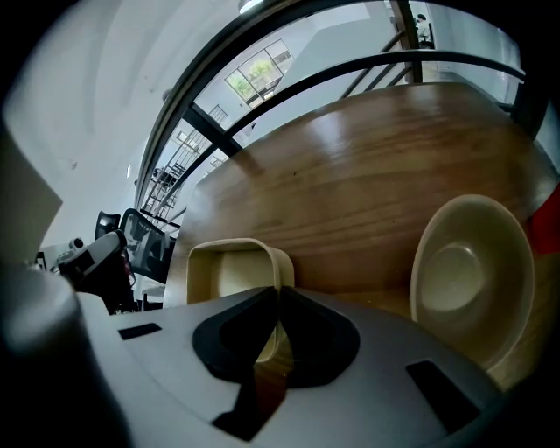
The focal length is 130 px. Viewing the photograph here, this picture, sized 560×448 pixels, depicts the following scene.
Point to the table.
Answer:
(350, 175)

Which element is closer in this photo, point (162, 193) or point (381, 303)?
point (381, 303)

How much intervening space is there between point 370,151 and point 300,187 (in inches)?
4.70

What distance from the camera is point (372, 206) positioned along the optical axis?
13.2cm

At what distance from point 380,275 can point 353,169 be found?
138 mm

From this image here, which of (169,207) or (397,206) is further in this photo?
(169,207)

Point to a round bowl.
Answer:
(468, 276)

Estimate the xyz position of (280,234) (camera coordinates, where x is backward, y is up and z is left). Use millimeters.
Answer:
(-189, -16, -5)

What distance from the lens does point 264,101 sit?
29.9cm

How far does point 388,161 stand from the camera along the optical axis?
0.136m

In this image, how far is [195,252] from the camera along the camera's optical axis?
17.4cm

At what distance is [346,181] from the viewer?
0.528 feet

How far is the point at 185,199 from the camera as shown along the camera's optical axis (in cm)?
401.6

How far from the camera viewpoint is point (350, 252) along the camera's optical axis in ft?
0.423

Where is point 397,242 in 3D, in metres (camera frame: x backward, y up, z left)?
(-0.104, -0.019, -0.121)

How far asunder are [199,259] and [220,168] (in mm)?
372

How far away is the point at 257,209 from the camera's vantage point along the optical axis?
23.7 centimetres

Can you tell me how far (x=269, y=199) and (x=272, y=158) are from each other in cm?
11.3

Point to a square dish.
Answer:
[229,271]

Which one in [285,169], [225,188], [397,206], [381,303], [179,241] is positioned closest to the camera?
[381,303]
